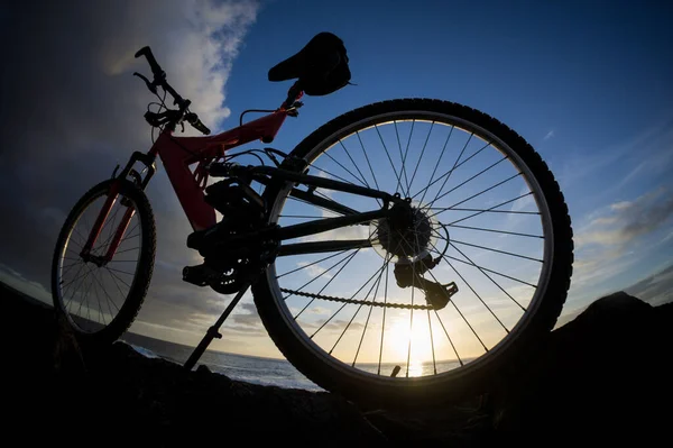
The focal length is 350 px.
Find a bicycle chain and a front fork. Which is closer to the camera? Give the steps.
Bicycle chain: at (358, 301), depth ~ 88.5 cm
Front fork: at (123, 203), depth ~ 114.4 cm
Compare the depths: 88.5 < 114.4
Closer to the camera: bicycle chain
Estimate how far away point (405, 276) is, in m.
0.87
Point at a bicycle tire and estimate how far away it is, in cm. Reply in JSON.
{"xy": [472, 371], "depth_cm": 71.9}
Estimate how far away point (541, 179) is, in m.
0.77
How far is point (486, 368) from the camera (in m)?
0.71
